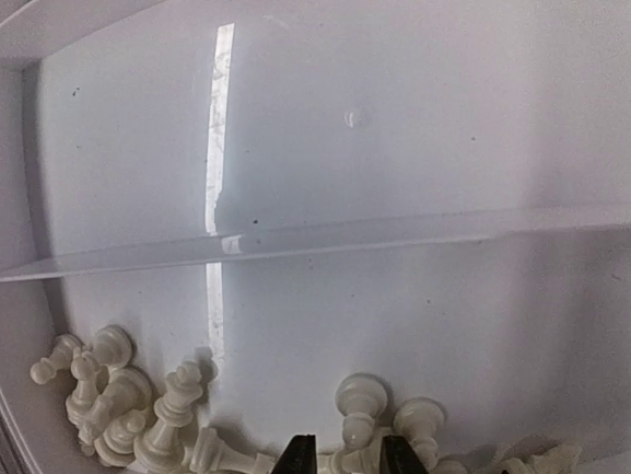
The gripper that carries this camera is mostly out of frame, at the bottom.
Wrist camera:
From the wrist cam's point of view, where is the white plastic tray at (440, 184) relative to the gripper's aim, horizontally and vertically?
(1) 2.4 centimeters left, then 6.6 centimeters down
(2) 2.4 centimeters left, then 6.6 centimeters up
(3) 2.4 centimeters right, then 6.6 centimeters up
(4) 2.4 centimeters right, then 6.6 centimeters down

3

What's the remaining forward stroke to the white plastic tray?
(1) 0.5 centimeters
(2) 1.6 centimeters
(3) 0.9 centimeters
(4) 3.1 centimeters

4

